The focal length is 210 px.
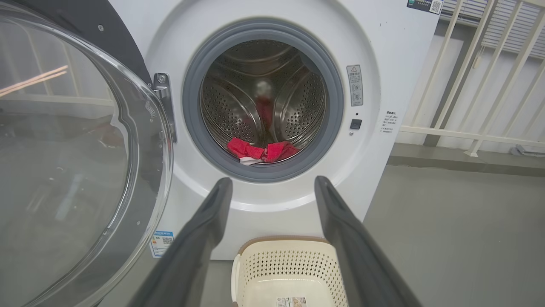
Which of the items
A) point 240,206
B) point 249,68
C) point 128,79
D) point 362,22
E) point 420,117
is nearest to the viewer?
point 128,79

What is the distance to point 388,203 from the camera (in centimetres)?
94.5

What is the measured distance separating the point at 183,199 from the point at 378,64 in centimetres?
50.4

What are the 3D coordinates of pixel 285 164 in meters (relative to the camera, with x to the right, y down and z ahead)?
(0.030, 0.040, 0.510)

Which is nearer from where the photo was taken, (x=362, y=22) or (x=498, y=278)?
(x=362, y=22)

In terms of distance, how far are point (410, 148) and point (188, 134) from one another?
60.99 inches

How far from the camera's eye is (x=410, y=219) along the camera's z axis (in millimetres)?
852

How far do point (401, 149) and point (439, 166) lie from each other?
25.1 cm

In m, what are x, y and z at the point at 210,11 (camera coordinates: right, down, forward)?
(-0.106, -0.233, 0.343)

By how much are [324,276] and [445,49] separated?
1.472 m

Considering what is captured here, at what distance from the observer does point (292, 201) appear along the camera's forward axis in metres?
0.522

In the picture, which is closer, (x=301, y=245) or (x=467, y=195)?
(x=301, y=245)

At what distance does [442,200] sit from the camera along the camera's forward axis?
39.10 inches

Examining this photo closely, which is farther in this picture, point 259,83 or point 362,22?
point 259,83

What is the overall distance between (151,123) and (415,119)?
5.263ft

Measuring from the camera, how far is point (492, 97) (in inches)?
49.84

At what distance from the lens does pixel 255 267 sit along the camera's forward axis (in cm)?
54.4

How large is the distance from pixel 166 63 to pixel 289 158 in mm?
337

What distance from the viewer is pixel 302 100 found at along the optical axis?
2.435 ft

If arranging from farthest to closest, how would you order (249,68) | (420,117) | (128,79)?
(420,117)
(249,68)
(128,79)

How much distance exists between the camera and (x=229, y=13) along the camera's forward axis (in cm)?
34.6

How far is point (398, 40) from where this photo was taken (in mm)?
366

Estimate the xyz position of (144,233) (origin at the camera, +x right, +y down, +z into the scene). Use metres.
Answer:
(-0.175, 0.115, 0.276)
